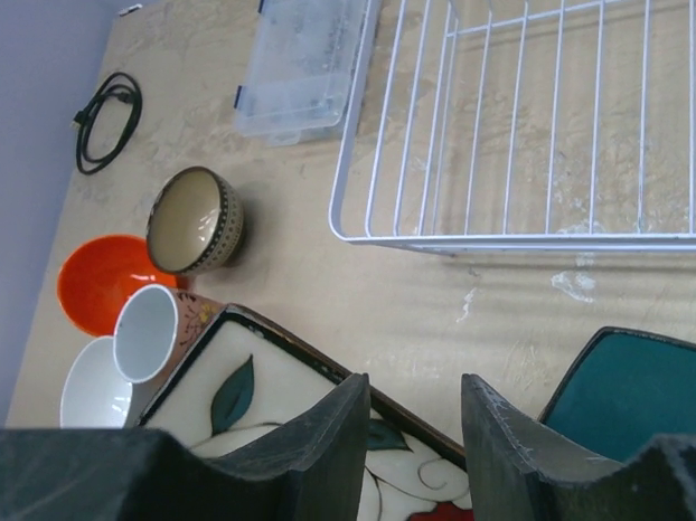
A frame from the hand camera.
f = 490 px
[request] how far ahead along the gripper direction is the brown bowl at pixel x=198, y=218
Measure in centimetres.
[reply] about 29.5 centimetres
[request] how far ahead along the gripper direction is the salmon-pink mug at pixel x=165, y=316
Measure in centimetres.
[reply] about 19.5 centimetres
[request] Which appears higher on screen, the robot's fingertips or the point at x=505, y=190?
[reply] the point at x=505, y=190
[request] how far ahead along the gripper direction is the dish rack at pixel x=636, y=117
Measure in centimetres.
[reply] about 24.4 centimetres
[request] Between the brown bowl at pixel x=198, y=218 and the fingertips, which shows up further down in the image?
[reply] the fingertips
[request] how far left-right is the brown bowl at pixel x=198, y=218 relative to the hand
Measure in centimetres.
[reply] left: 21.0 centimetres
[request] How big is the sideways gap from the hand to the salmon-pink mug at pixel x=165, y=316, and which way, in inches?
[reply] left: 8.5 inches
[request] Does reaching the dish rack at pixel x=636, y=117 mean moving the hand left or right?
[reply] right
